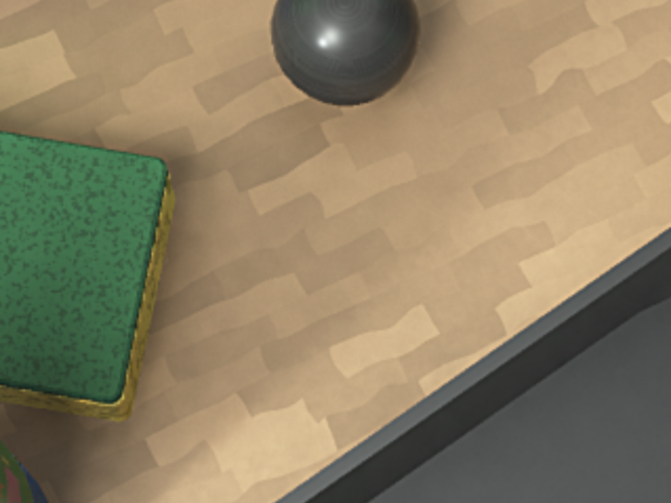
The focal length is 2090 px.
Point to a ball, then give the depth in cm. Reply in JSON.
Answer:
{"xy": [346, 30], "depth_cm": 57.6}

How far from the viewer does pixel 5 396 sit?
58.0 cm

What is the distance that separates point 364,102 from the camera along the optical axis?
595 mm

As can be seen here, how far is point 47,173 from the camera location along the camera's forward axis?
1.887 ft

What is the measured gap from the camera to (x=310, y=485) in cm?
50.6
